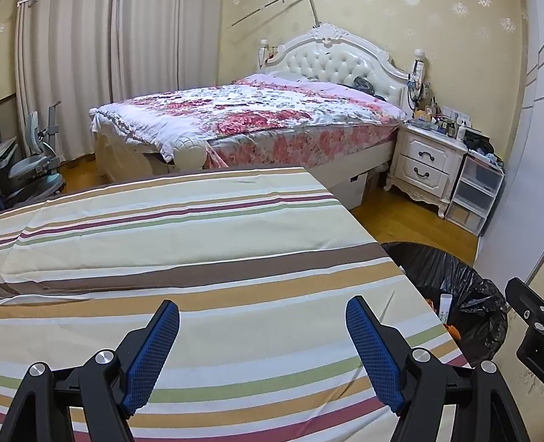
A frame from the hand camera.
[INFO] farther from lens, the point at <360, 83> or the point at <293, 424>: The point at <360, 83>.
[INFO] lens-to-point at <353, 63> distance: 2.0m.
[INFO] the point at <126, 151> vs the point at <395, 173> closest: The point at <126, 151>.
